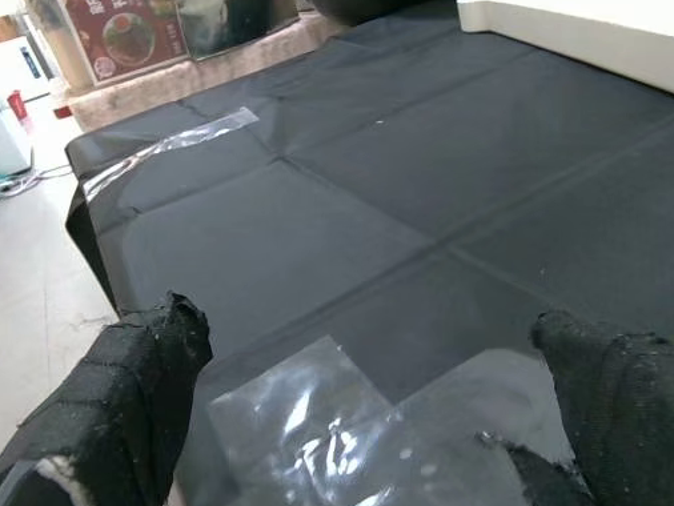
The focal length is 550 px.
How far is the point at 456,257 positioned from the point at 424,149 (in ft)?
0.44

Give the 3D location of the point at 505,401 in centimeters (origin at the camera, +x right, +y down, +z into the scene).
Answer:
(5.3, 4.6, 16.8)

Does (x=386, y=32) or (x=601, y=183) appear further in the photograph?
(x=386, y=32)

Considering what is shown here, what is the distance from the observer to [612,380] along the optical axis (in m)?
0.08

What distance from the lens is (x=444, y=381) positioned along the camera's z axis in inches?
7.17

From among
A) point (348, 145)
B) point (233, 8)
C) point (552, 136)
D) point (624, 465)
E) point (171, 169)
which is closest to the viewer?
point (624, 465)

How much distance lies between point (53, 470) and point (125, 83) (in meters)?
1.03

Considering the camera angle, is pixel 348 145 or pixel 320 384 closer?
pixel 320 384

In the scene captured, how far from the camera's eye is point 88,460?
0.06m

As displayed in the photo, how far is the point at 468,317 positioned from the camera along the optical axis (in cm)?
20.7

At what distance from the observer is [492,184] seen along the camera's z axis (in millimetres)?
292

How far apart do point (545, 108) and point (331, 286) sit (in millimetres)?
219

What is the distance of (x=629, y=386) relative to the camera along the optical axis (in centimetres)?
7.4

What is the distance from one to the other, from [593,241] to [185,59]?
0.94 meters

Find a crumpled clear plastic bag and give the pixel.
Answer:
(336,461)

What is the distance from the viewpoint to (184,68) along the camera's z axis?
0.99 meters

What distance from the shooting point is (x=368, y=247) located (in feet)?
0.88

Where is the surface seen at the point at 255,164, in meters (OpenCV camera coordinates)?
(-0.061, -0.066, 0.408)
